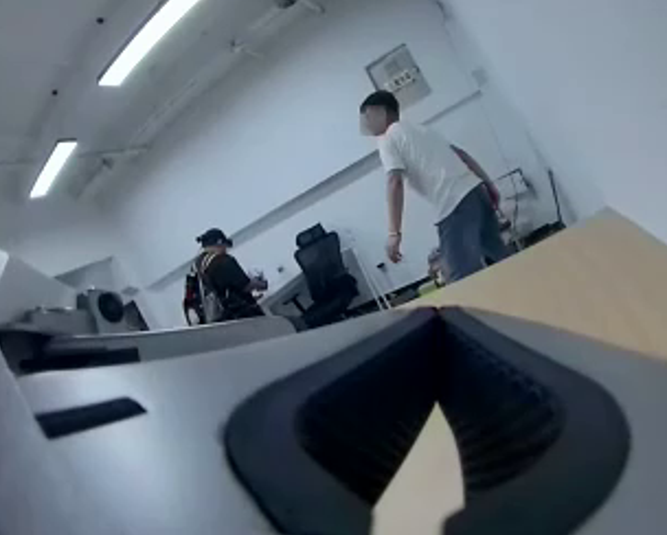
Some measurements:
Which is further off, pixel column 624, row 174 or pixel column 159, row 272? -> pixel column 159, row 272
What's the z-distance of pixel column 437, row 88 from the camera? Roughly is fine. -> about 249 cm
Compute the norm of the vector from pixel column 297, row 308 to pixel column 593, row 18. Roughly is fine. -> about 354 cm
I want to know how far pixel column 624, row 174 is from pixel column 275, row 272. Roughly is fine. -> about 381 cm
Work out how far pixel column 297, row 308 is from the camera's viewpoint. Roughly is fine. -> about 365 cm
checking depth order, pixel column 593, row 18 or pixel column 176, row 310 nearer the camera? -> pixel column 593, row 18
